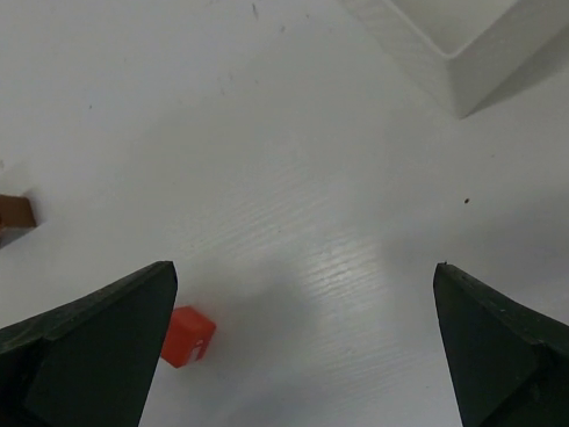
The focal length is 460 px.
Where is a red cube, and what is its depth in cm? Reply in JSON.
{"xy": [189, 334], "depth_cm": 30.5}
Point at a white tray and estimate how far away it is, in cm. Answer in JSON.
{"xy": [461, 9], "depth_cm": 28.5}
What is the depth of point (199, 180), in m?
0.341
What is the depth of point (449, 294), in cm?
13.2
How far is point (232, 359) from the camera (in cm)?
32.3
